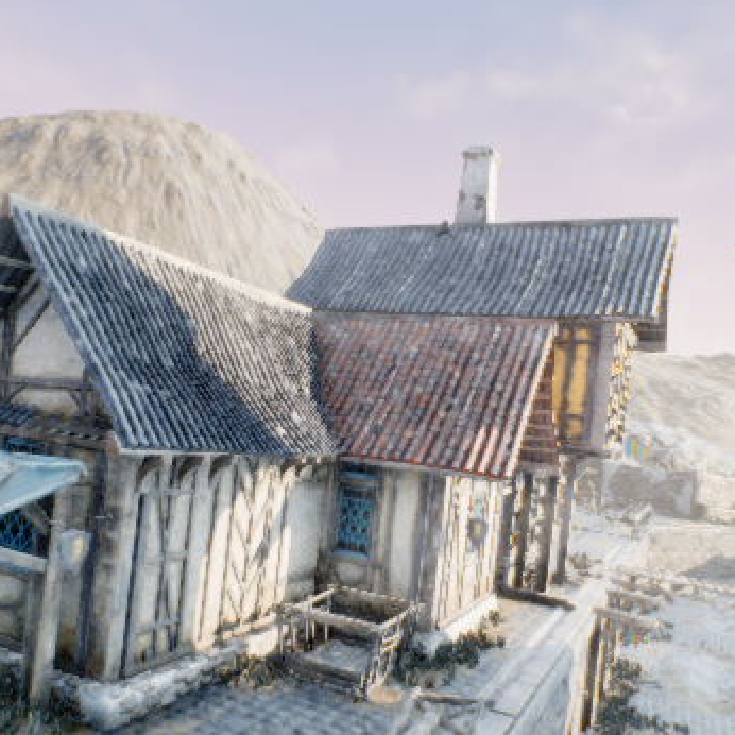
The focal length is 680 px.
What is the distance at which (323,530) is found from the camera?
41.9 feet

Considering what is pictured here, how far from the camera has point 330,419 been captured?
13.1m

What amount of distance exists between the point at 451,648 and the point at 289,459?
447 centimetres

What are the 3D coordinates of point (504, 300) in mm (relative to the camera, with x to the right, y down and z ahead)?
(3441, -1637, 17411)

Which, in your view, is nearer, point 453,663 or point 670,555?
point 453,663

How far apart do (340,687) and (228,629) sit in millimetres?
2012

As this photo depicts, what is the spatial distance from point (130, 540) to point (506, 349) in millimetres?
7881

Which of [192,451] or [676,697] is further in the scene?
[676,697]

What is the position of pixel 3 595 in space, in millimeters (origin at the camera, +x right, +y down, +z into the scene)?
(-5053, 3177, 9092)

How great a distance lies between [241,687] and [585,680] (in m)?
10.3

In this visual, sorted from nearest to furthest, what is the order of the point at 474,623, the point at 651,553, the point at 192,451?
the point at 192,451 → the point at 474,623 → the point at 651,553

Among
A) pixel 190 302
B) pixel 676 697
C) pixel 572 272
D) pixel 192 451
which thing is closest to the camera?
pixel 192 451

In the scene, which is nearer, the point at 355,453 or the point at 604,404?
the point at 355,453

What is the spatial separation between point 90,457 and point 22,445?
1.33m

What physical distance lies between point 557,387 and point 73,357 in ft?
37.0

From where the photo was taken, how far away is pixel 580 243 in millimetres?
18284

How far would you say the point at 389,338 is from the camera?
47.4 ft

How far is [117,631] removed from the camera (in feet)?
27.3

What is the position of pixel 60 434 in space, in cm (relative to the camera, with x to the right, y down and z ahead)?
(-408, 90, 887)

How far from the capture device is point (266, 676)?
31.6 feet

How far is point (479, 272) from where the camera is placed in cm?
1865

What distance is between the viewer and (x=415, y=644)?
36.9ft

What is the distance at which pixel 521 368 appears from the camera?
12.8 metres
